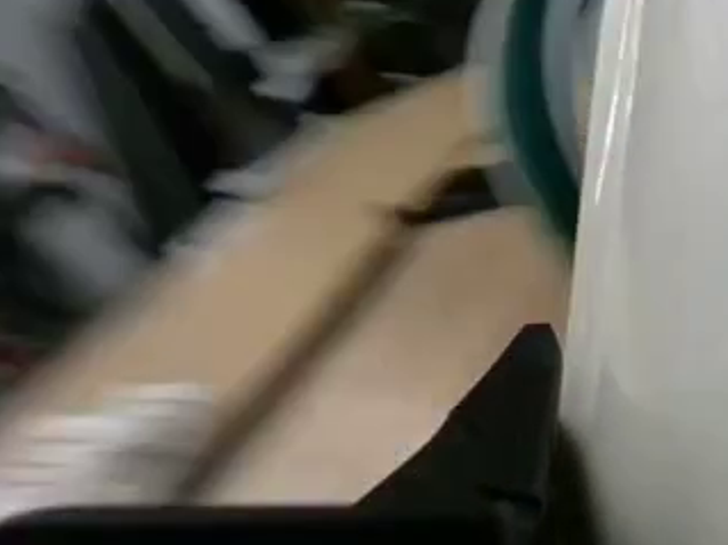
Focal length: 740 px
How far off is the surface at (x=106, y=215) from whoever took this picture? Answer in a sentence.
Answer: Seen from the camera, the surface at (x=106, y=215) lies at a depth of 11.7ft.
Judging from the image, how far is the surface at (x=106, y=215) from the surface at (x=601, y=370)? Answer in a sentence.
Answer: Going straight from the surface at (x=106, y=215) to the surface at (x=601, y=370) covers 12.1ft.
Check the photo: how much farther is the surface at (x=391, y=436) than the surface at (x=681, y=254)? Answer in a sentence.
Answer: The distance from the camera to the surface at (x=391, y=436) exceeds that to the surface at (x=681, y=254) by 1.7ft.
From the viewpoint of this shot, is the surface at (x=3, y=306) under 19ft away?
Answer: yes
